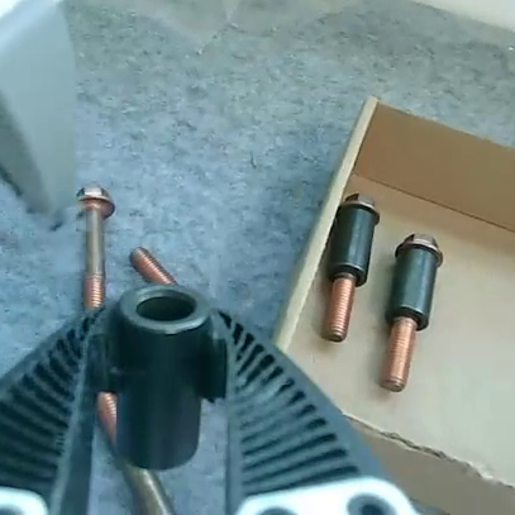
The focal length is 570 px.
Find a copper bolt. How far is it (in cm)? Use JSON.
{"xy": [403, 330], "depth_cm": 24.1}
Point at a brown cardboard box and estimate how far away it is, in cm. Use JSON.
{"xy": [478, 438], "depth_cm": 22.6}
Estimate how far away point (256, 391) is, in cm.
9.6
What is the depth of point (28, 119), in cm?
12.3
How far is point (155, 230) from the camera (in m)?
0.276
